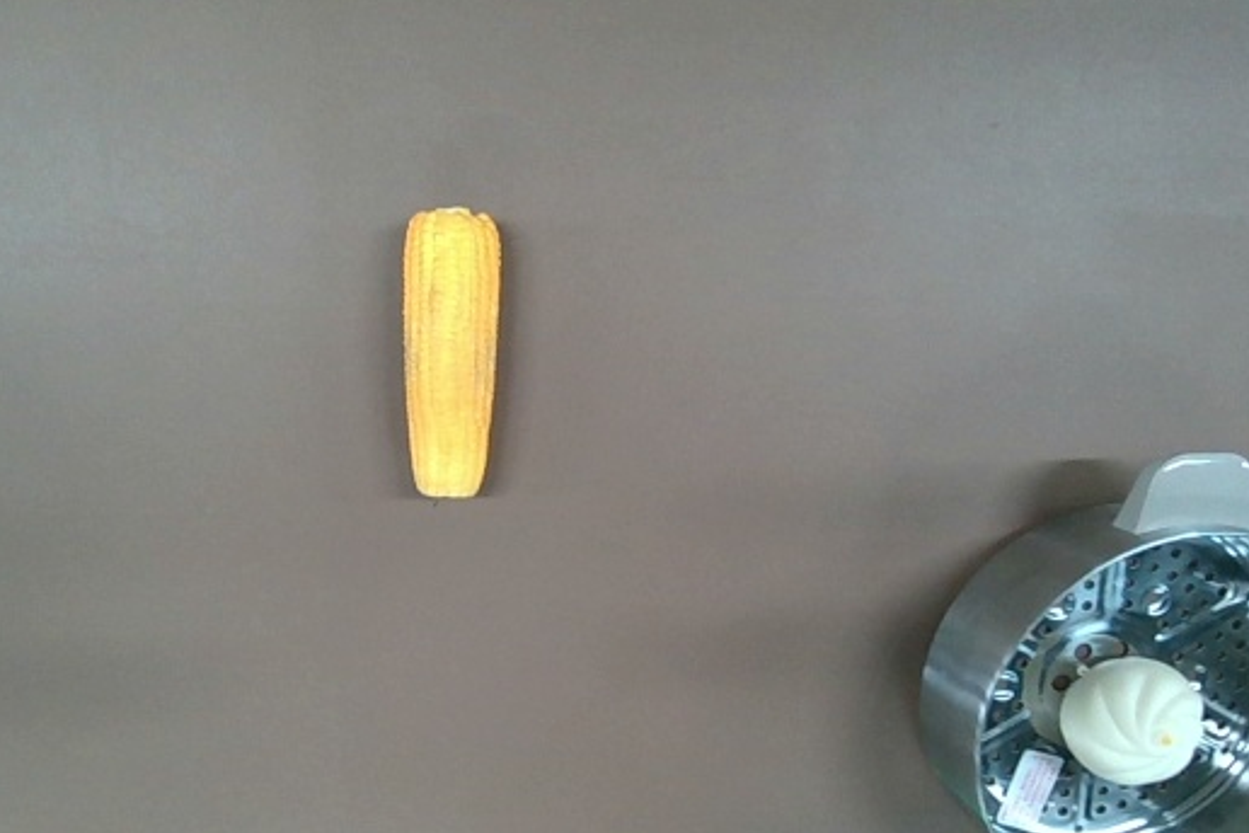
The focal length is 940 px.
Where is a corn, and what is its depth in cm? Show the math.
Position in the image: (449, 245)
Edges: (452, 209), (452, 495)
Size in pixels = 495 - 209 = 286 px
Physical size: about 15.1 cm
Distance = focal length * physical size / size in pixels = 940 * 15.1 / 286 = 49.6 cm
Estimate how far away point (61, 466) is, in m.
0.546
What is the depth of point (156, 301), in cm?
52.5
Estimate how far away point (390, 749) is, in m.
0.595
